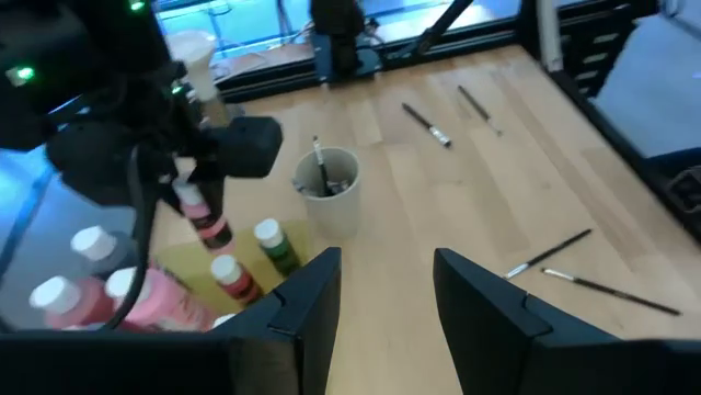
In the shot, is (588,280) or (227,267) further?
(588,280)

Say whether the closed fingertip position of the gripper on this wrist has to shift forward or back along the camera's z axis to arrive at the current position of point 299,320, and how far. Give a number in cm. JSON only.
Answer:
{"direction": "back", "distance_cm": 4.8}

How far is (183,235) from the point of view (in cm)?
52.8

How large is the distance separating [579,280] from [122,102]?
48.9cm

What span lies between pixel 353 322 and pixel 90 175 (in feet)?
1.008

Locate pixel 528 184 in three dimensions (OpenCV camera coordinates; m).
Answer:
(0.253, -0.023, 0.511)

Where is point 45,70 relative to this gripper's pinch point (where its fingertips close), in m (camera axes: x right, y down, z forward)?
(-0.167, -0.085, 0.069)

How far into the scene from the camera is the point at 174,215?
55.4 cm

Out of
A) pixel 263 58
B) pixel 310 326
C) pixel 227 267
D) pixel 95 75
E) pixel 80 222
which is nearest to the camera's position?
pixel 310 326

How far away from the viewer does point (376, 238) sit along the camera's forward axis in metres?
0.488

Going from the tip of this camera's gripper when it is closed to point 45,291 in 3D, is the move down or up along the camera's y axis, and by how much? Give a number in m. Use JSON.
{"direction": "down", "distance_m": 0.059}

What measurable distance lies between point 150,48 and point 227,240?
20.6 cm

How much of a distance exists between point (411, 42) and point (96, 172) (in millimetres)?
661

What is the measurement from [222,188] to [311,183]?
146 millimetres

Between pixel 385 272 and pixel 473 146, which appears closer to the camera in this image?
pixel 385 272

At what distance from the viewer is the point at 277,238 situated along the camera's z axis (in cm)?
39.8

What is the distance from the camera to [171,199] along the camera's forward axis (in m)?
0.332

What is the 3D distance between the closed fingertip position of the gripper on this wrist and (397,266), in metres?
0.359

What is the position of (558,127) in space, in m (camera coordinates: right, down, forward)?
(0.331, -0.118, 0.570)

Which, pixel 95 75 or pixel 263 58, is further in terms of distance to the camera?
pixel 263 58

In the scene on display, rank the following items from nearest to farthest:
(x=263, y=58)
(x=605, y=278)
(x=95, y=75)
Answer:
(x=95, y=75) < (x=605, y=278) < (x=263, y=58)

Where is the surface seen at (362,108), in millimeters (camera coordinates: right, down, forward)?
(15, -171, 655)

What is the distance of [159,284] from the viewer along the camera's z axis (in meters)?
0.324

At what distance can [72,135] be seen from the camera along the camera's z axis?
0.217 metres

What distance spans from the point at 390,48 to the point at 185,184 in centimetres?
55.3

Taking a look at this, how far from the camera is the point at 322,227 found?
474 mm

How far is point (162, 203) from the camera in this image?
0.571 metres
